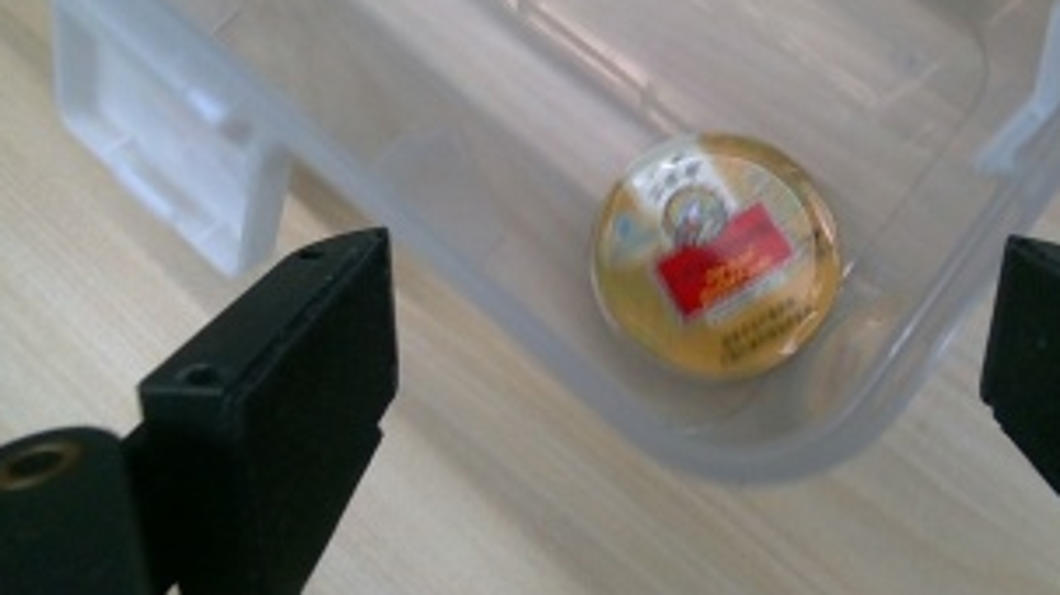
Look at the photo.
- How wide is the round golden candy tin from the gripper's point of view? (in centimeters)
- 6.6 cm
